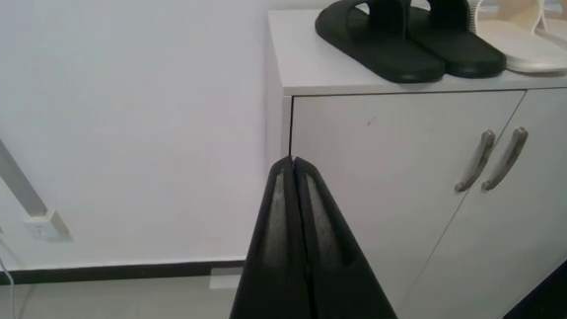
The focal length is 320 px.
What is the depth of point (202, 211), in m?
0.874
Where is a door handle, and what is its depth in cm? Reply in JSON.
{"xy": [521, 134], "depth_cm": 39.5}
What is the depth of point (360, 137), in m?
0.384
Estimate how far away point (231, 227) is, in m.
0.925
